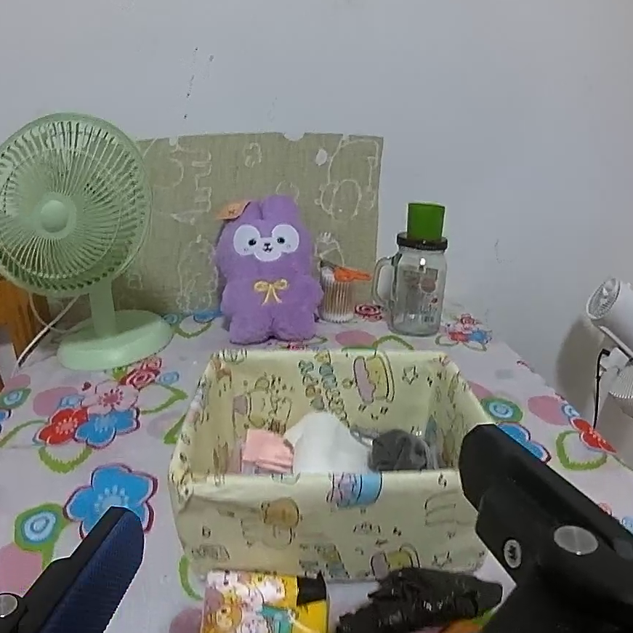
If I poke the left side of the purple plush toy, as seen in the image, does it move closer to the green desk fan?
no
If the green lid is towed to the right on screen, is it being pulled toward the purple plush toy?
no
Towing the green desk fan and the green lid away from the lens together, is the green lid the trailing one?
no
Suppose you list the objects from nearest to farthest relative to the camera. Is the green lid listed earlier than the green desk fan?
no
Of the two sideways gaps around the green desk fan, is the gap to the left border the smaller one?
yes
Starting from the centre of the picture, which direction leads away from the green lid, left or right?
left
